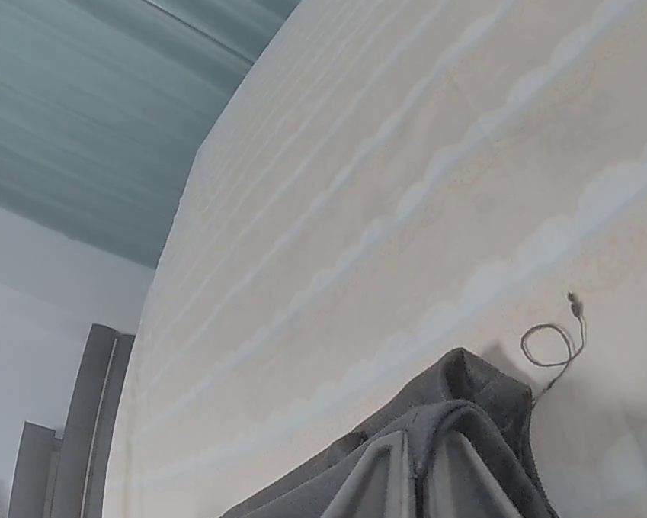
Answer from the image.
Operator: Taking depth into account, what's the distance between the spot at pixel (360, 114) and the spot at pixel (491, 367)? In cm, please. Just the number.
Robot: 24.3
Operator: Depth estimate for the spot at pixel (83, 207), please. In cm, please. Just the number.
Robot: 217.1
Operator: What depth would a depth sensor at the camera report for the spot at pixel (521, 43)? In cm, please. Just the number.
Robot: 17.0
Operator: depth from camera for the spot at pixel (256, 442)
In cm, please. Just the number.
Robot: 26.2
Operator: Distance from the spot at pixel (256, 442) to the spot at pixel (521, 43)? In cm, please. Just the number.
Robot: 29.4
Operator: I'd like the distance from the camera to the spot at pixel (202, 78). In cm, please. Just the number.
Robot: 156.4
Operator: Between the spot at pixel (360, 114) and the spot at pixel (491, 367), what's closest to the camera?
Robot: spot at pixel (491, 367)
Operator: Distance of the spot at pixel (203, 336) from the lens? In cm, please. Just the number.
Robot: 45.8
